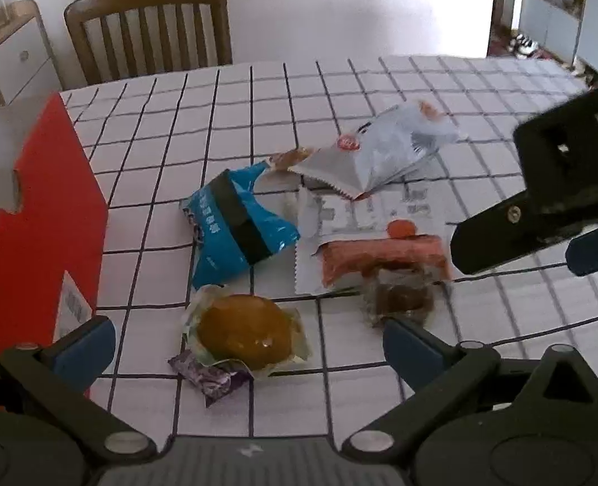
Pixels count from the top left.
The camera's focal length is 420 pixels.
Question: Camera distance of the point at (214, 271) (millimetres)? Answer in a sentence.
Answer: Relative to the camera, the point at (214, 271) sits at a depth of 232 millimetres.

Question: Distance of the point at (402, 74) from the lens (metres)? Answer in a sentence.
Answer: The z-distance from the camera to the point at (402, 74) is 0.417 metres.

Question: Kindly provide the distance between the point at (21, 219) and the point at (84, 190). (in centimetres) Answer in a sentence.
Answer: The distance separating the point at (21, 219) and the point at (84, 190) is roughly 9.0 centimetres.

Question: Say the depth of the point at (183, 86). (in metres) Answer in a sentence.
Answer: The distance between the lens and the point at (183, 86) is 0.415 metres.

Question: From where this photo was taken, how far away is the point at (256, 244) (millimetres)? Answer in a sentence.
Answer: The estimated depth of the point at (256, 244) from the camera is 231 millimetres.

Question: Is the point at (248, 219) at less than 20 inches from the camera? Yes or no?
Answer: Yes

